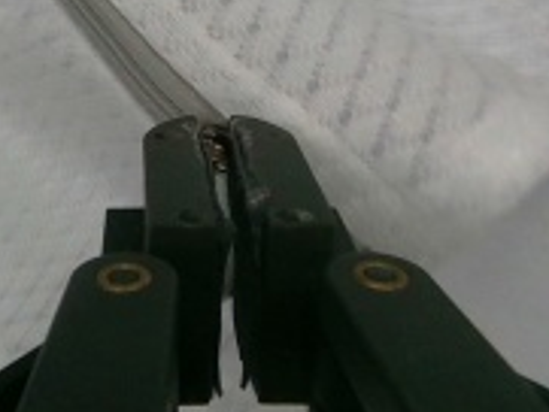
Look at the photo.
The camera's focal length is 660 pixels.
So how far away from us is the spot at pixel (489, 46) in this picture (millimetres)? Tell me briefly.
Estimated at 138 mm.
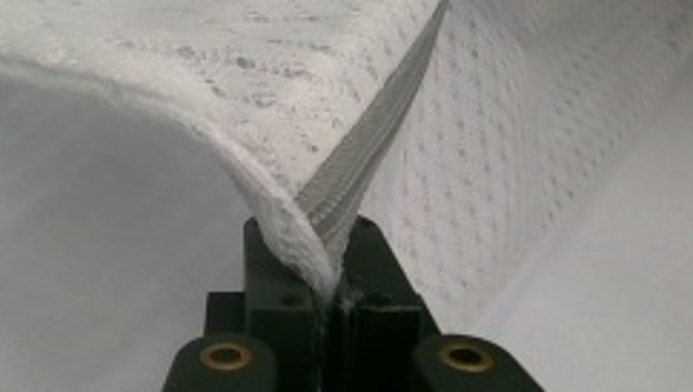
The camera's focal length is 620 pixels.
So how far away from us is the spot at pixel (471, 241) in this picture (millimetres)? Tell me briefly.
Estimated at 171 mm.
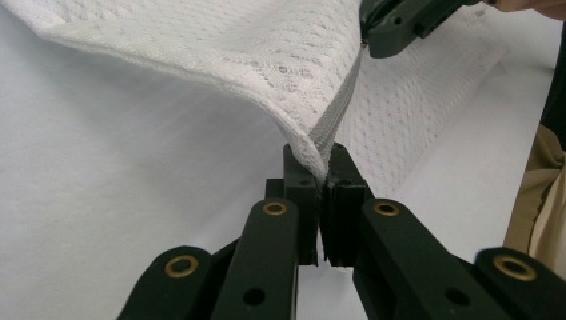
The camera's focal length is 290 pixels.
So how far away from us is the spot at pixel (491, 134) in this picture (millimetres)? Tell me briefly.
Estimated at 208 mm.
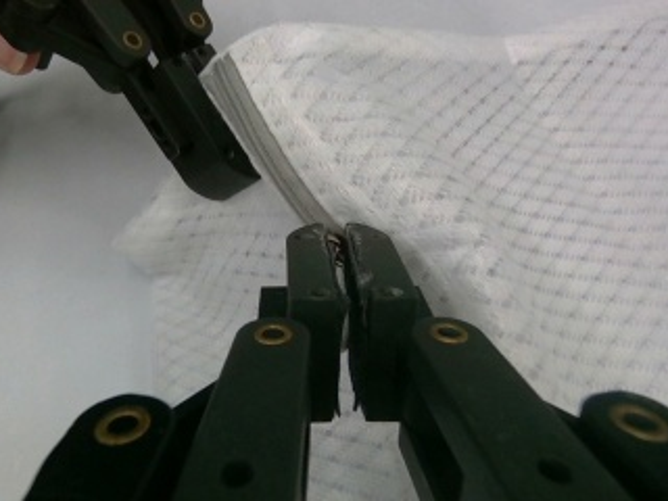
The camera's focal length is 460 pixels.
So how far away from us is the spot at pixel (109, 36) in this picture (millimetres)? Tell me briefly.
Estimated at 116 mm.
